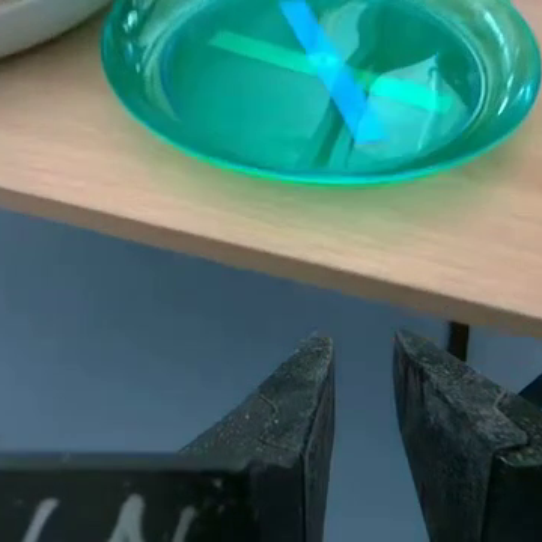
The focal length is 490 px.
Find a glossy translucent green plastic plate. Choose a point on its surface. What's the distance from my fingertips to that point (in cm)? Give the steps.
Where the fingertips would meet: at (367, 361), depth ≈ 11.0 cm
Glossy translucent green plastic plate: at (315, 91), depth ≈ 17.4 cm
Ahead = object depth - fingertip depth = 17.4 - 11.0 = 6.4 cm
Right of the fingertips ≈ -1.2 cm
Down from the fingertips ≈ -8.5 cm
Total distance = √(ahead² + right² + down²) = √(6.4² + (-1.2)² + (-8.5)²) = 10.7 cm
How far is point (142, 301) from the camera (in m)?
0.289
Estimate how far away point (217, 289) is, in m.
0.297
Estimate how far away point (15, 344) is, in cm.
27.0
